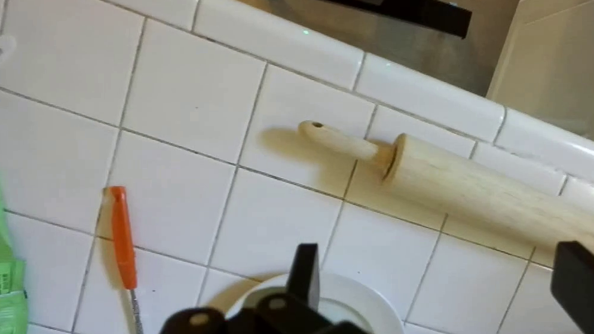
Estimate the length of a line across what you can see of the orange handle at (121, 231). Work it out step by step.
Real span ~ 10.5 cm
Edges: (115, 186), (129, 289)
Apparent span = sqrt((129 - 115)**2 + (289 - 186)**2) = 104 px
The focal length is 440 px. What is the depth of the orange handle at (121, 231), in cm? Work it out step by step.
Distance = focal length * real span / apparent span = 440 * 10.5 / 104 = 44.4 cm
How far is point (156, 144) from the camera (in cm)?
42.6
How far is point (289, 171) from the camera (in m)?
0.44
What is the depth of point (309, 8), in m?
1.26
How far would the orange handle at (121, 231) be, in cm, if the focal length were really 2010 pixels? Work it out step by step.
Distance = focal length * real span / apparent span = 2010 * 10.5 / 104 = 202.9 cm
